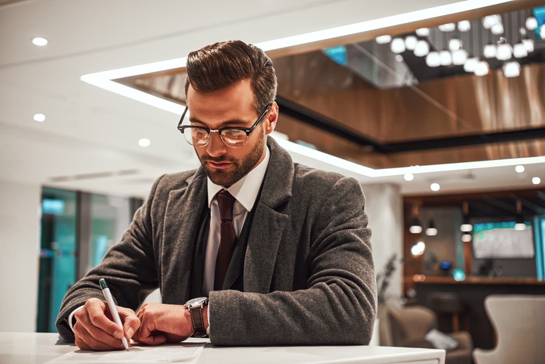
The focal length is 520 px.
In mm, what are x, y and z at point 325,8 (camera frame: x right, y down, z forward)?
(312, -1025, 3057)

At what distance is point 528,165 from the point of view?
836 centimetres

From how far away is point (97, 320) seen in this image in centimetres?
89

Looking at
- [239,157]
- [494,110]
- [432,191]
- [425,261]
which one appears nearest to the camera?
[239,157]

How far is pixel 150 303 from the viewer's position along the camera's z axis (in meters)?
0.99

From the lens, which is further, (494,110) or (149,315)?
(494,110)

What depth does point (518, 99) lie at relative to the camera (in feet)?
19.9

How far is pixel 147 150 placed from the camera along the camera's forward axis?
7352mm

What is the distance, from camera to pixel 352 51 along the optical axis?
5516 millimetres

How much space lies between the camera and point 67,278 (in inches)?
416

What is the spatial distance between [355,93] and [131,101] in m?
2.89

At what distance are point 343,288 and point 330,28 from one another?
2656mm

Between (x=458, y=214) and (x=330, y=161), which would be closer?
(x=330, y=161)

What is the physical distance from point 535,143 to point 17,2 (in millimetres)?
6815

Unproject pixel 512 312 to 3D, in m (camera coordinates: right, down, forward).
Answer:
(2.64, 1.43, 5.66)

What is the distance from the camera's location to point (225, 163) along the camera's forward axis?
3.76ft

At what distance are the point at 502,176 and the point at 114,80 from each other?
750 cm

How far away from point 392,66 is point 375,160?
10.3 ft

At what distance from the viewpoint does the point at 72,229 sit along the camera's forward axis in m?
10.7

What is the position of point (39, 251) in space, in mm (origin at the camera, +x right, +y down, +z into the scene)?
(-4486, 1343, 9945)

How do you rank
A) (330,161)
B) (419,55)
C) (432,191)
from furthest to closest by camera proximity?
1. (432,191)
2. (330,161)
3. (419,55)

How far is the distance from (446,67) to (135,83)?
339 cm

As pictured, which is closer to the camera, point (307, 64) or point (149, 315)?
point (149, 315)
